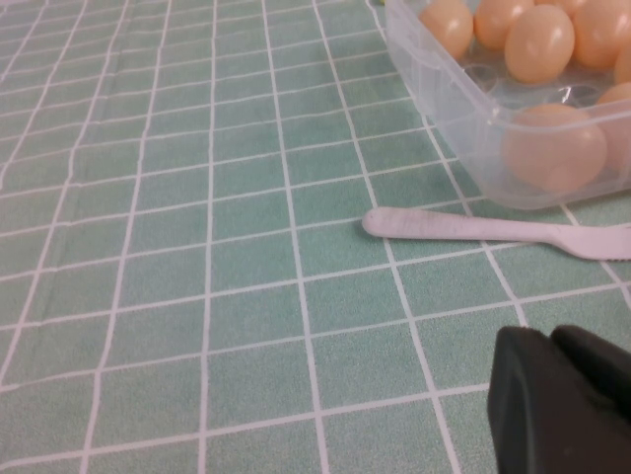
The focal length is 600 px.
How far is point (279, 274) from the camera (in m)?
0.31
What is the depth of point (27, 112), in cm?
50.0
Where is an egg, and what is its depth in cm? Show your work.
Position in the image: (539, 39)
Endpoints: (506, 44), (574, 44)
Span in the image = 574 - 506 = 68 px
True span: about 4.3 cm
Depth = focal length * true span / span in the image = 600 * 4.3 / 68 = 37.9 cm
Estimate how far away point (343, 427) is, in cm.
24.0
